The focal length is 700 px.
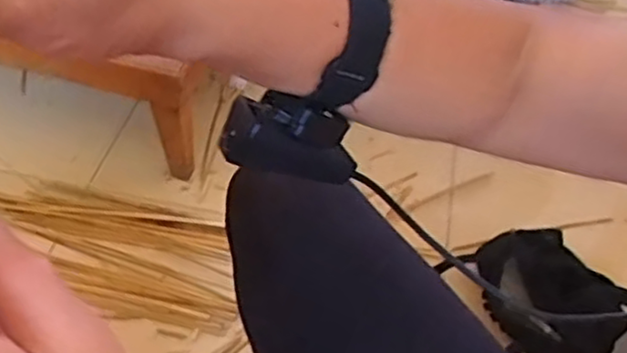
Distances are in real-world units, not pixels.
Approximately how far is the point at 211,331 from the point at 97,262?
0.203m

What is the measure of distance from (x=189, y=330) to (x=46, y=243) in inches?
10.35

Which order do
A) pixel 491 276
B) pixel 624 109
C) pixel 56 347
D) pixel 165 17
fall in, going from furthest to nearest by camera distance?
pixel 491 276 > pixel 624 109 > pixel 165 17 > pixel 56 347

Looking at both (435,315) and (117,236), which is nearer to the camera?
(435,315)

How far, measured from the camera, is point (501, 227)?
105.4 centimetres

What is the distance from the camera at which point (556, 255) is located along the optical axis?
1.008m

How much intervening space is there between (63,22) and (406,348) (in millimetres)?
393

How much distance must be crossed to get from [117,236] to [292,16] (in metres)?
0.796

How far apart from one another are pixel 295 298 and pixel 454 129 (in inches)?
8.98

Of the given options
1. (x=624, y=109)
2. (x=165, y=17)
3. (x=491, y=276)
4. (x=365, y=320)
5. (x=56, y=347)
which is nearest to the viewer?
(x=56, y=347)

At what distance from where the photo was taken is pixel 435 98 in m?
0.369

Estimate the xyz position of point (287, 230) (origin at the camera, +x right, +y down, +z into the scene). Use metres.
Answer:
(-0.020, 0.042, 0.542)

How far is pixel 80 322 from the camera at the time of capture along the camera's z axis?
0.195 m

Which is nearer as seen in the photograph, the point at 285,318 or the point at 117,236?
the point at 285,318

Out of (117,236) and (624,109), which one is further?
(117,236)

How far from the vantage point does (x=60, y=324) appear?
0.627ft

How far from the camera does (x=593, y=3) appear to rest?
1.536m

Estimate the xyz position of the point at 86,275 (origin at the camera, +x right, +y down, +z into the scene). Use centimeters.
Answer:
(-32.2, 14.1, 98.4)

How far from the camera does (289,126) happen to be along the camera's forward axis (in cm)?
34.3

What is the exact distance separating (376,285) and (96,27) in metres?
0.359

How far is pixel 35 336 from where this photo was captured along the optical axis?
189 mm

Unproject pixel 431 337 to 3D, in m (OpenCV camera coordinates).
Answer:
(0.092, 0.126, 0.547)

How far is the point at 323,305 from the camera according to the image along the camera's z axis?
547mm
